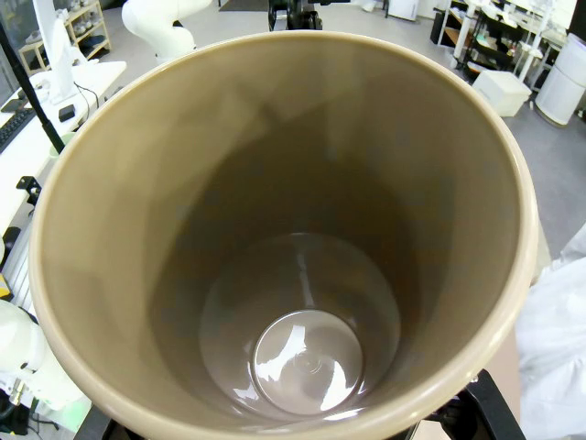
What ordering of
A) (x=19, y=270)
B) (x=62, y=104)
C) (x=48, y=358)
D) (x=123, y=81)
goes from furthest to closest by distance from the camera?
(x=123, y=81), (x=62, y=104), (x=19, y=270), (x=48, y=358)

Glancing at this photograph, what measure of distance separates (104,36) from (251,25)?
1.589 metres

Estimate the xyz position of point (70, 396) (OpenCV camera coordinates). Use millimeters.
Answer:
(-420, 312, 457)

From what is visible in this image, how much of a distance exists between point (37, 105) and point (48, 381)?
0.504 meters

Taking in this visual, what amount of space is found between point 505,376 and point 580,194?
2377 millimetres

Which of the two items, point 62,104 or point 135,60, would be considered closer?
point 62,104

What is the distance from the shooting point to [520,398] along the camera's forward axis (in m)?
0.380

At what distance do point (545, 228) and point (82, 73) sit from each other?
2522mm

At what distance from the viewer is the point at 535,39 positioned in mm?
2054

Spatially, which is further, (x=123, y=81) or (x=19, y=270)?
(x=123, y=81)

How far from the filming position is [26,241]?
664mm

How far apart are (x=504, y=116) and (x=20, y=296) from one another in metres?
3.123

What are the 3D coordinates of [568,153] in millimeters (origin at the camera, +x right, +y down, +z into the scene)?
(2315, -636, 2119)

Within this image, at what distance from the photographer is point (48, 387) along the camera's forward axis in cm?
40.8

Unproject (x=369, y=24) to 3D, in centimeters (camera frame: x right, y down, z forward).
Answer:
(79.4, -224.5, 313.7)

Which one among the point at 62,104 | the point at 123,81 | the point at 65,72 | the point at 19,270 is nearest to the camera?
the point at 19,270

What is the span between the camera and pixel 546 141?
2.171 meters

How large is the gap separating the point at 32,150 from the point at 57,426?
0.787 meters

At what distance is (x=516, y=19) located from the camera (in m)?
2.040

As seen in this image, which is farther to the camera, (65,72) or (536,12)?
(536,12)

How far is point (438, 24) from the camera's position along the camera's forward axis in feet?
9.277

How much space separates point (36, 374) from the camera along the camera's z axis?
37.5cm

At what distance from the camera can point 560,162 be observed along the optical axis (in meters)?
2.037
